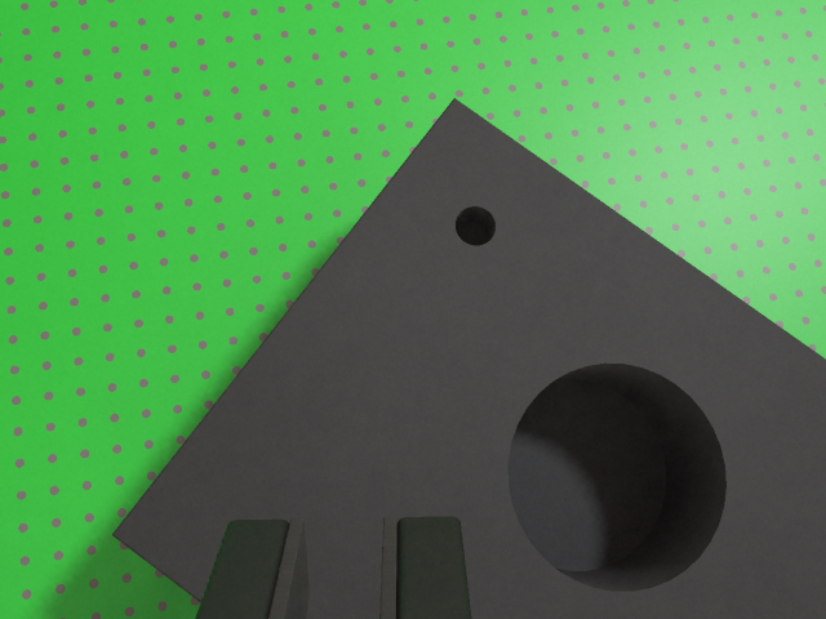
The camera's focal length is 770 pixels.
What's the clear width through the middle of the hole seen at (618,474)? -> About 0.049 meters
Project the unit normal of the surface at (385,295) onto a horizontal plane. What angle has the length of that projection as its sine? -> About 0 deg
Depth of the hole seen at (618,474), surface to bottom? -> About 0.033 meters
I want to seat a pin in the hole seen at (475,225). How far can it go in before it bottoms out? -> About 0.011 meters
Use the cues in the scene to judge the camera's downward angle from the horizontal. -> About 78 deg
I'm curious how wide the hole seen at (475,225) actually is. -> About 0.009 meters
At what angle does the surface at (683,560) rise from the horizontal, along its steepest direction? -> About 90 deg
